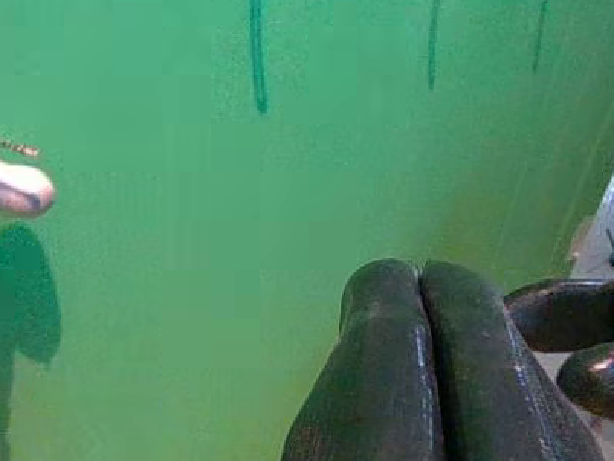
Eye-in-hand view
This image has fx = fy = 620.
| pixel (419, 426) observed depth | 60 mm |
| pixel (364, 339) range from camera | 72 mm |
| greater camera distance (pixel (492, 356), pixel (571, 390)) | pixel (571, 390) |
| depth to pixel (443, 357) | 70 mm |
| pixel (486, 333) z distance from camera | 71 mm |
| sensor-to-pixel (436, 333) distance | 76 mm |
